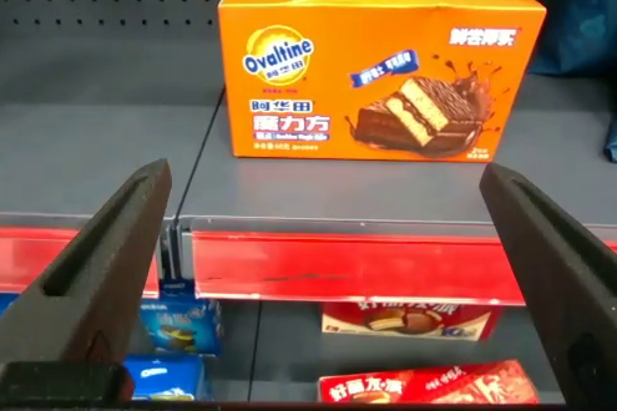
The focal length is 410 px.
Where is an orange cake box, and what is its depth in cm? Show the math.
Location: (374, 70)
Endpoints: (225, 70), (522, 75)
Size in the image = √((522 − 225)² + (75 − 70)²) = 297 px
Actual size ≈ 17.6 cm
Distance = focal length × actual size / size in the image = 410 × 17.6 / 297 = 24.3 cm
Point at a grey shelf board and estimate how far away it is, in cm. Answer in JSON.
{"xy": [303, 354], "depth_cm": 62.9}
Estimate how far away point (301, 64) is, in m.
0.234
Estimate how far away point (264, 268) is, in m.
0.243
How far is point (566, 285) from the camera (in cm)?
8.4
